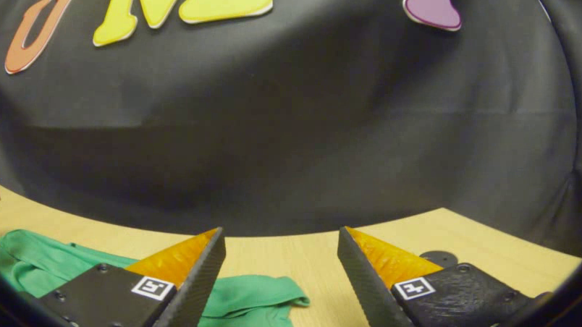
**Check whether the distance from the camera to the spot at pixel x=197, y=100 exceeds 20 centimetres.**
yes

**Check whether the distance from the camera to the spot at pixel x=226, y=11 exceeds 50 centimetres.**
no

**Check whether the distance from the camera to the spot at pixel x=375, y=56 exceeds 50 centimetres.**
no

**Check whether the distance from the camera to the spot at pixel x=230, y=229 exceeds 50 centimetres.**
no

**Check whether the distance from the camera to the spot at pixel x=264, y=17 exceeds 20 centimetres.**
yes

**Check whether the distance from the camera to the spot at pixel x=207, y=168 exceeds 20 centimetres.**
yes

